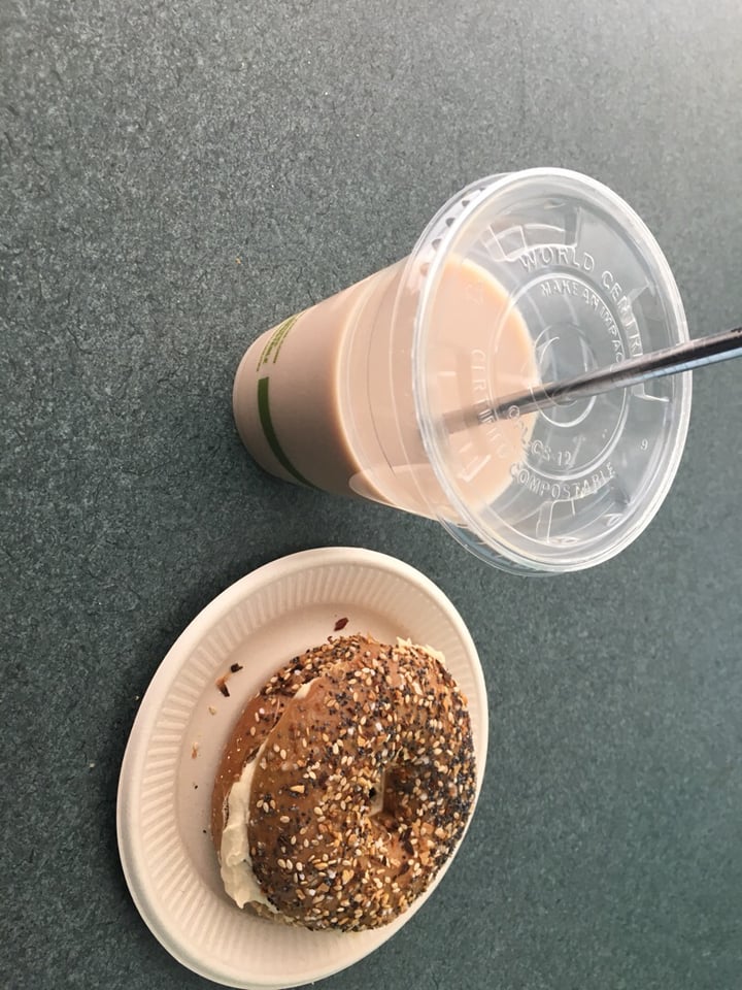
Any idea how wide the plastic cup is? 0.104 m
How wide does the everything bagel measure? 0.095 m
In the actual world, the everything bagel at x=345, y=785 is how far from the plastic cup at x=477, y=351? 0.140 m
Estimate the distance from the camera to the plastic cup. 0.331 m
